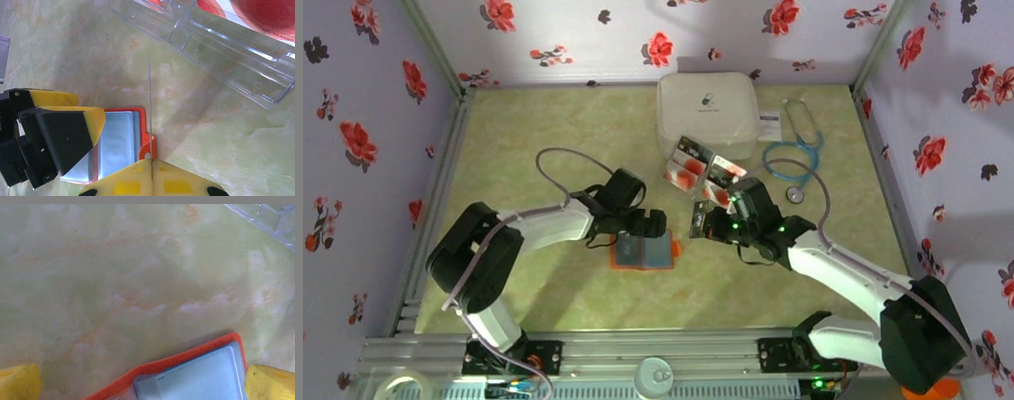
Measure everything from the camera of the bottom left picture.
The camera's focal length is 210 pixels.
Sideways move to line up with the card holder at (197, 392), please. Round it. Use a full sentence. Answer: The left/right gap between the gripper fingers and the card holder at (197, 392) measures 0.03 meters to the right.
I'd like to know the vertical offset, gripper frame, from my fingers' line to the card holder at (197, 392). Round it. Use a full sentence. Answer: The up/down offset of the card holder at (197, 392) from the tool axis, in the tool frame, is 0.03 meters down.
